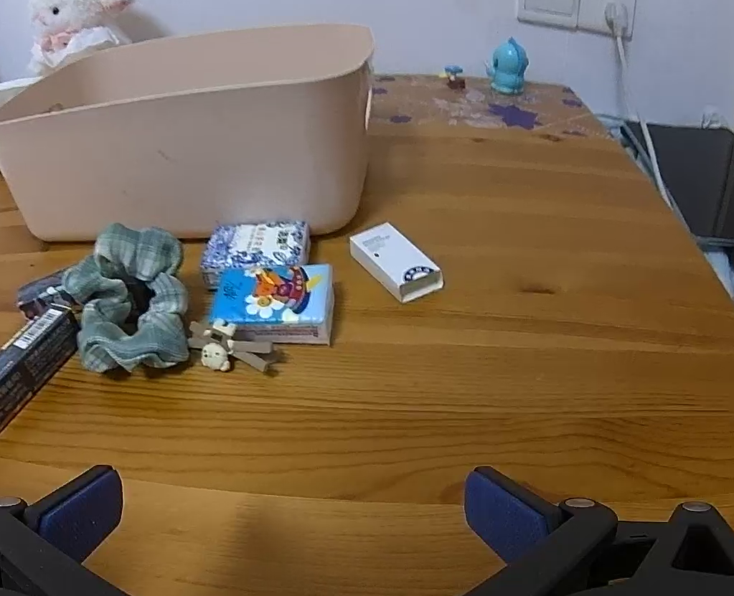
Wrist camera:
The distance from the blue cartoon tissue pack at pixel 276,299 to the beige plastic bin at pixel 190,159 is 11.3 centimetres.
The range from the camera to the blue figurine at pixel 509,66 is 61.4 centimetres.
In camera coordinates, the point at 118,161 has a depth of 32.0 centimetres.
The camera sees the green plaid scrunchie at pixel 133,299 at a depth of 29.4 centimetres.
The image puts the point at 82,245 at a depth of 38.5 centimetres.
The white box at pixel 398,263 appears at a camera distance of 32.7 centimetres.
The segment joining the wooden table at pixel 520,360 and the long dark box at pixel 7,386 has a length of 28.6 centimetres.
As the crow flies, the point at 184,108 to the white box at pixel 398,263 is 16.1 centimetres.
